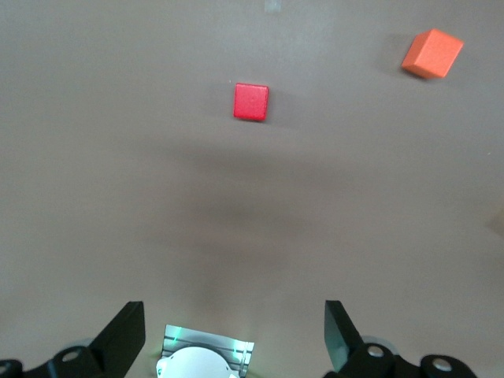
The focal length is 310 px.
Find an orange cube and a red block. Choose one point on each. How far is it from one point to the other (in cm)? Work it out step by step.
Orange cube: pixel (431, 54), depth ≈ 42.1 cm
Red block: pixel (252, 101), depth ≈ 45.4 cm
Gap across the image ≈ 25.7 cm
Depth gap = 45.4 - 42.1 = 3.3 cm
Straight-line distance = √(gap across the image² + depth gap²) = √(25.7² + 3.3²) = 25.9 cm
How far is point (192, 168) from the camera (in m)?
0.542
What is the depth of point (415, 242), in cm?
56.4
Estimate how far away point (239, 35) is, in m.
0.467
